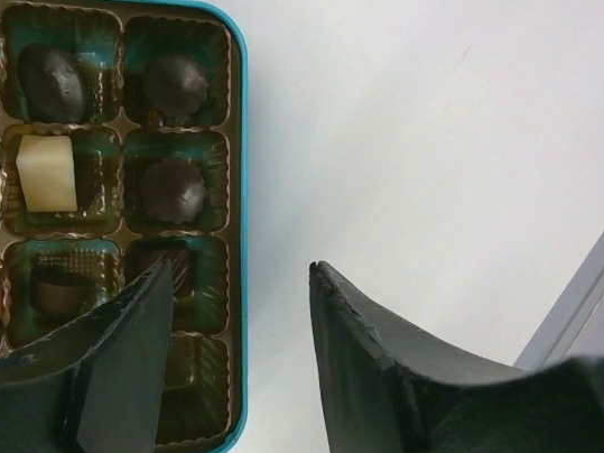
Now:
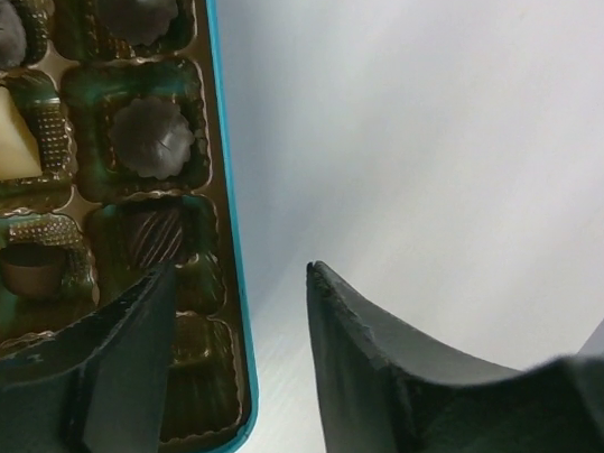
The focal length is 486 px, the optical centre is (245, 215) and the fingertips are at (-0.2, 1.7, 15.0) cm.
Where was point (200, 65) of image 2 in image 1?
[228, 138]
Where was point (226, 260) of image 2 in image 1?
[233, 289]
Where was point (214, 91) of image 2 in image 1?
[239, 158]
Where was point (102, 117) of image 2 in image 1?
[130, 169]
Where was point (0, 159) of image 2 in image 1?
[51, 193]
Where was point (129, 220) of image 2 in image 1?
[144, 255]
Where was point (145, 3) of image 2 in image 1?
[181, 88]
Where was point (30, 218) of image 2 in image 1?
[62, 245]
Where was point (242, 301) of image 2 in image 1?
[244, 323]
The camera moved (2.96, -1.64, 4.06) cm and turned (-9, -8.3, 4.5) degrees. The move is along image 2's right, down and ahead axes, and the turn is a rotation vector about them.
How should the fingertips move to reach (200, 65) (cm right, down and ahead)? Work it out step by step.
In image 1: (228, 138)
Lens distortion: small
Corrected for the turn = (228, 138) rotated by (9, 8.3, -4.5) degrees = (290, 55)
Shift in x = 290 - 200 = 90 px
Pixels from centre = 290 - 245 = 45 px
Depth = (focal length × move right - pixels from centre × move ahead) / shift = (486 × 2.96 - 45 × 4.06) / 90 = (1438.56 - 182.7) / 90 = 1255.86 / 90 = 14.0 cm
Right of the camera = (x - centre x) × depth / focal length = (200 - 245) × 14.0 / 486 = -1.3 cm
Down from the camera = (y - centre y) × depth / focal length = (65 - 215) × 14.0 / 486 = -4.3 cm
From the fingertips = (right, down, depth) - fingertips = (-1.3, -4.3, 14.0) - (-0.2, 1.7, 15.0) = (-1.1, -6.0, -1.0) cm
Would the fingertips close on that exact spot? no
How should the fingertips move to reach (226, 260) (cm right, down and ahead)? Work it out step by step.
In image 1: (233, 289)
Lens distortion: small
Corrected for the turn = (233, 289) rotated by (9, 8.3, -4.5) degrees = (306, 210)
Shift in x = 306 - 226 = 80 px
Pixels from centre = 306 - 245 = 61 px
Depth = (focal length × move right - pixels from centre × move ahead) / shift = (486 × 2.96 - 61 × 4.06) / 80 = (1438.56 - 247.66) / 80 = 1190.9 / 80 = 14.9 cm
Right of the camera = (x - centre x) × depth / focal length = (226 - 245) × 14.9 / 486 = -0.6 cm
Down from the camera = (y - centre y) × depth / focal length = (260 - 215) × 14.9 / 486 = 1.4 cm
From the fingertips = (right, down, depth) - fingertips = (-0.6, 1.4, 14.9) - (-0.2, 1.7, 15.0) = (-0.4, -0.3, -0.1) cm
Would the fingertips close on that exact spot? yes
